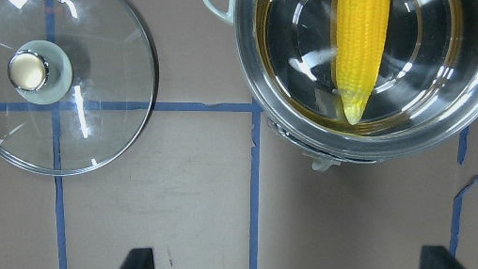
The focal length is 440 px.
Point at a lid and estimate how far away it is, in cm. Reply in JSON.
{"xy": [56, 72], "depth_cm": 46.9}
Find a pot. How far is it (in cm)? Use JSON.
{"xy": [458, 23], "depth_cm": 40.2}
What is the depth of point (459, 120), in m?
0.37
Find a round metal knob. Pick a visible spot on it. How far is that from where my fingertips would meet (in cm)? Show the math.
Where the fingertips would meet: pixel (286, 258), depth ~ 15.9 cm
Round metal knob: pixel (27, 68), depth ~ 44.9 cm
Forward = object depth - fingertip depth = 44.9 - 15.9 = 29.0 cm
Right of the fingertips ~ -24.3 cm
Down from the fingertips ~ -12.4 cm
Total distance = sqrt(forward**2 + right**2 + down**2) = sqrt(29.0**2 + (-24.3)**2 + (-12.4)**2) = 39.8 cm
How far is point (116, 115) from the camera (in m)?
0.52
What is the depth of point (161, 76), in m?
0.51
